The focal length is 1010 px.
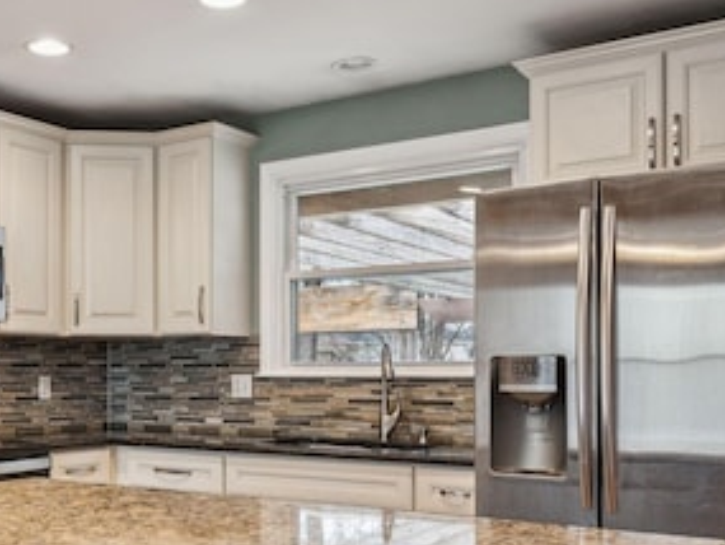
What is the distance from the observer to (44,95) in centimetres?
427

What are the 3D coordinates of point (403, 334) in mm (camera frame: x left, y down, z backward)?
(-161, 267, -4330)

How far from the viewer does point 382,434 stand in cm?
408

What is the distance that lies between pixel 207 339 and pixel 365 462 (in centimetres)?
134

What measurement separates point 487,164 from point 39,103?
1941 mm

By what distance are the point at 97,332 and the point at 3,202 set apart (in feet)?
2.31

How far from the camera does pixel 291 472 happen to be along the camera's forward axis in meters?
3.77

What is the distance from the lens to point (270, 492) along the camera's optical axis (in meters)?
3.84

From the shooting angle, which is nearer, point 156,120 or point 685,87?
point 685,87

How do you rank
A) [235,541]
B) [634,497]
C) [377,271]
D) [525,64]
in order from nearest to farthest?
[235,541] < [634,497] < [525,64] < [377,271]

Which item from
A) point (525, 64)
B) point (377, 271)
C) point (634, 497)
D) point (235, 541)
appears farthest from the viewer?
point (377, 271)

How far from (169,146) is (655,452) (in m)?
2.53

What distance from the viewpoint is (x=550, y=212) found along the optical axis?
10.1 feet

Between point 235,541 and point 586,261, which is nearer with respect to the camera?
point 235,541

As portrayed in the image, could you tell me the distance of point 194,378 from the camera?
471 centimetres

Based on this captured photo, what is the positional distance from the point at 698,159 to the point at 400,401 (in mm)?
1471

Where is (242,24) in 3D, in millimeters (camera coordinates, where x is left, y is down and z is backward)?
(417, -844, -3520)

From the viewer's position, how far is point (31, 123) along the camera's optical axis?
4182 mm

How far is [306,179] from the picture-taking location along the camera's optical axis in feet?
14.8

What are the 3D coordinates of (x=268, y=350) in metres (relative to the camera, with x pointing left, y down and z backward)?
(0.43, 0.35, -4.53)

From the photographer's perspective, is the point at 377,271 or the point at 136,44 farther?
the point at 377,271

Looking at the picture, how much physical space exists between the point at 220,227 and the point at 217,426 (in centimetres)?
94

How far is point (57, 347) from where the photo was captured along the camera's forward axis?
15.3 feet
